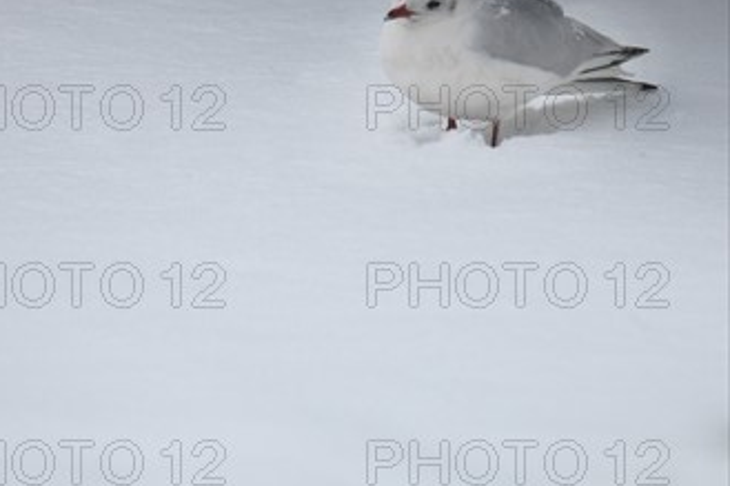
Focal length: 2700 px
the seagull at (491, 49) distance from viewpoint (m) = 3.008
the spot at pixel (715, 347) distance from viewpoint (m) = 2.796
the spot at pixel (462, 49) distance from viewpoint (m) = 3.005
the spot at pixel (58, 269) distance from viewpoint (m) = 2.910
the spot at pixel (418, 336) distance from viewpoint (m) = 2.849
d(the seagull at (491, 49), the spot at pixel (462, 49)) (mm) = 32
